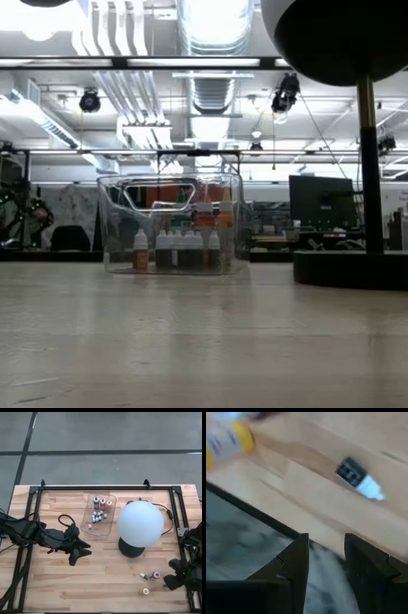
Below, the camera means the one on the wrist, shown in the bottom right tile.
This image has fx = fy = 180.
- Must the end effector translate rightward to align with the tiny dark vial at (357, 478)? Yes or no?
- yes
- After going 8cm forward, am I still short of the tiny dark vial at (357, 478)? Yes or no?
- no
- up or down in the cam view to aim at the tiny dark vial at (357, 478)
Answer in a sentence.
- As shown by the wrist cam, the gripper reaches the tiny dark vial at (357, 478) in aim by moving up.
